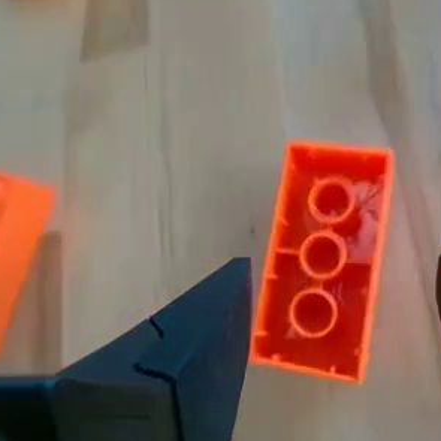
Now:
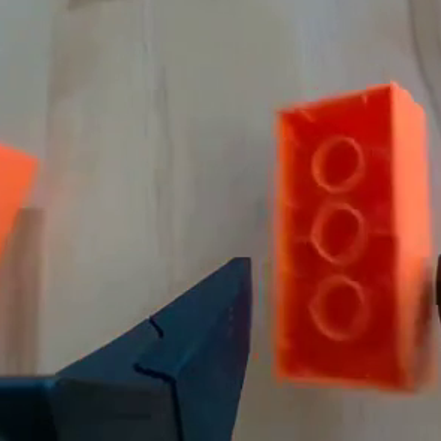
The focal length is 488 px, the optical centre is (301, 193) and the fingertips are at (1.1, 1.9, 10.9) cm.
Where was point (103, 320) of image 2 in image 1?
[116, 327]
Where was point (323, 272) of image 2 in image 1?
[305, 284]
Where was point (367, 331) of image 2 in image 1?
[333, 331]
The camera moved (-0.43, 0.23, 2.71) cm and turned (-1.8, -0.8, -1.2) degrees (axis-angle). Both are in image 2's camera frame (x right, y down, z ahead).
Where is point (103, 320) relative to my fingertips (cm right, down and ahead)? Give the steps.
Match in image 1: (116, 327)
Lens distortion: small
With the camera's turn undone = (116, 327) rotated by (1.8, 0.8, 1.2) degrees = (123, 306)
Shift in x = 123 - 103 = 20 px
Pixels from centre = 123 - 301 = -178 px
Depth = (focal length * move right - pixels from centre * move ahead) / shift = (488 * (-0.43) - (-178) * 2.71) / 20 = (-209.84 - (-482.38)) / 20 = 272.54 / 20 = 13.6 cm
Right of the camera = (x - centre x) * depth / focal length = (103 - 301) * 13.6 / 488 = -5.5 cm
Down from the camera = (y - centre y) * depth / focal length = (320 - 193) * 13.6 / 488 = 3.5 cm
From the fingertips = (right, down, depth) - fingertips = (-5.5, 3.5, 13.6) - (1.1, 1.9, 10.9) = (-6.6, 1.6, 2.7) cm
If I closed now, would that point be between the fingertips? no
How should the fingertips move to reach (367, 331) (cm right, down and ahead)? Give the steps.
Match in image 1: (333, 331)
Lens distortion: small
With the camera's turn undone = (333, 331) rotated by (1.8, 0.8, 1.2) degrees = (337, 315)
Shift in x = 337 - 367 = -30 px
Pixels from centre = 337 - 301 = 36 px
Depth = (focal length * move right - pixels from centre * move ahead) / shift = (488 * (-0.43) - 36 * 2.71) / (-30) = (-209.84 - 97.56) / (-30) = -307.4 / (-30) = 10.2 cm
Right of the camera = (x - centre x) * depth / focal length = (367 - 301) * 10.2 / 488 = 1.4 cm
Down from the camera = (y - centre y) * depth / focal length = (331 - 193) * 10.2 / 488 = 2.9 cm
From the fingertips = (right, down, depth) - fingertips = (1.4, 2.9, 10.2) - (1.1, 1.9, 10.9) = (0.3, 1.0, -0.7) cm
If I closed now, would that point be between the fingertips? yes
